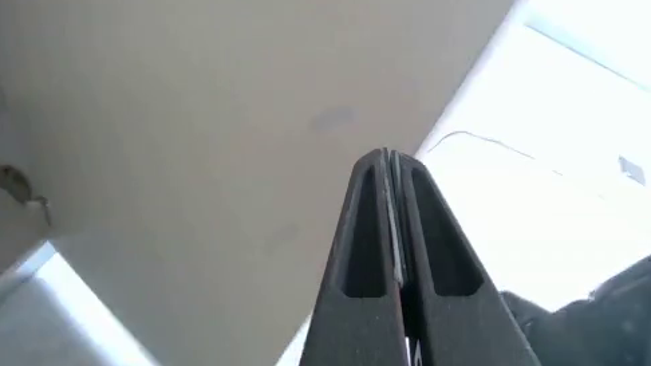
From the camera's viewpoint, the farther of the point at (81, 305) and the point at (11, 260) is the point at (81, 305).
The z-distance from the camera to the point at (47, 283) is 69.5 centimeters.
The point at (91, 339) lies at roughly 68.0 centimeters from the camera.
